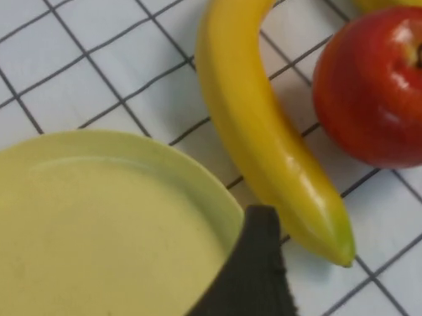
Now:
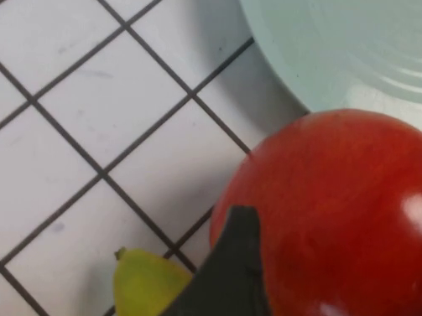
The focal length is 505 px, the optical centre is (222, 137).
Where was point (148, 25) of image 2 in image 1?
out of view
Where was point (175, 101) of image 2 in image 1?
out of view
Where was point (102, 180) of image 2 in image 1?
out of view
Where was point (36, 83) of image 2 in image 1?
out of view
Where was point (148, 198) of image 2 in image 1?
out of view
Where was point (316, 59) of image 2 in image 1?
out of view
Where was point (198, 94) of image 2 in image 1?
out of view
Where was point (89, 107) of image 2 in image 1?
out of view
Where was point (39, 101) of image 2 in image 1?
out of view
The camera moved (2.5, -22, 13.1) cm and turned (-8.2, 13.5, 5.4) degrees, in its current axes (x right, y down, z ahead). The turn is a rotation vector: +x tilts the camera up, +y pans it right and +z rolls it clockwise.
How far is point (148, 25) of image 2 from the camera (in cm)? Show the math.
In image 1: out of view, so can't triangulate
Depth ~ 21.2 cm
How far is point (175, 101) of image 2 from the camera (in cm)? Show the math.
In image 1: out of view, so can't triangulate
Depth ~ 20.6 cm
